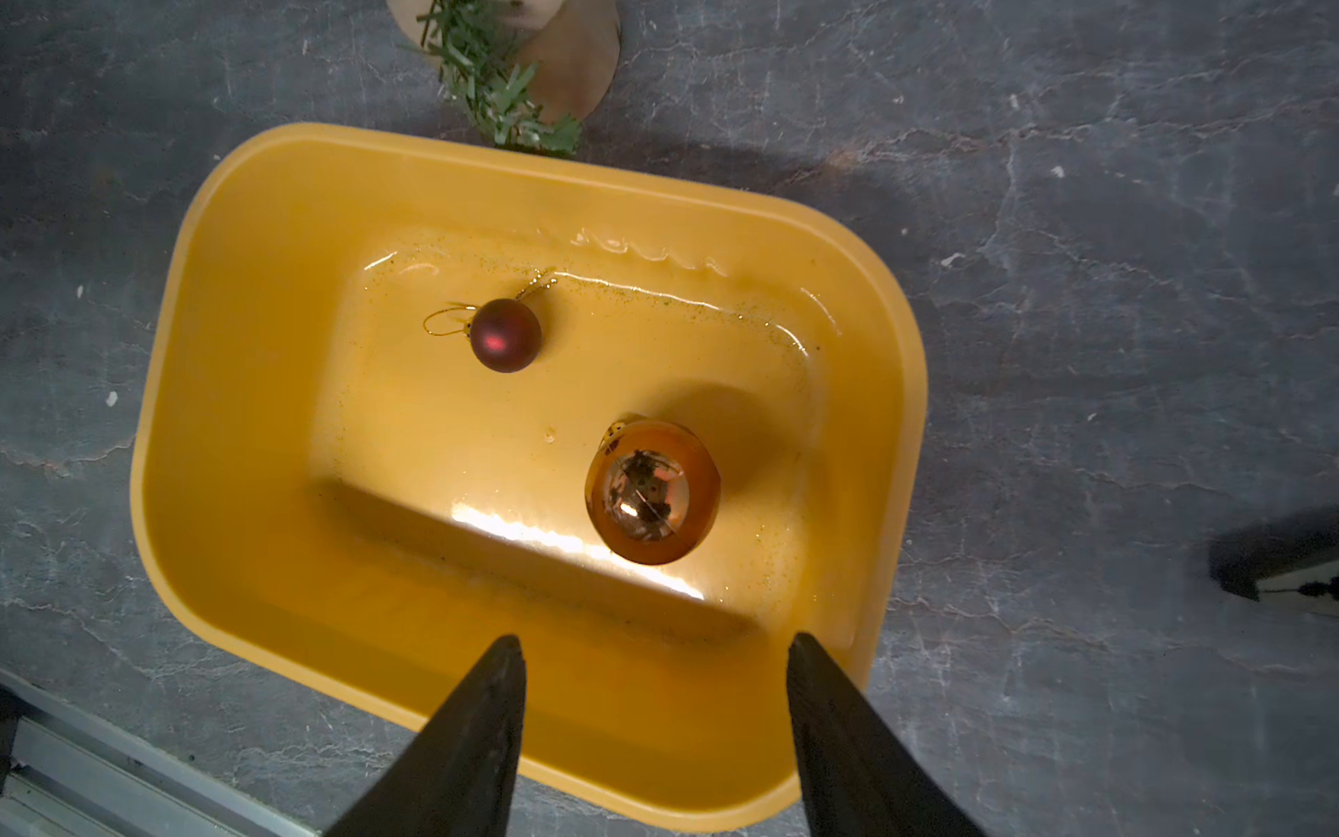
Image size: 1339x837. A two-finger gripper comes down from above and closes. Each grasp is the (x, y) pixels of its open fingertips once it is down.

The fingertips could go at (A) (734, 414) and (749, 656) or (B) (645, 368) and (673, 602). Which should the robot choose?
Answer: B

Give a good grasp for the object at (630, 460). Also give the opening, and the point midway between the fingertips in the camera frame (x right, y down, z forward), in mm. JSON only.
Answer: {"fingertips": [[611, 408], [713, 561]], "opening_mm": 69, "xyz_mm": [1, 28, 185]}

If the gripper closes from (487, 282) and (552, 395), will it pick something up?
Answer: No

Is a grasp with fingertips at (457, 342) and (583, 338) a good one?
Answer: Yes

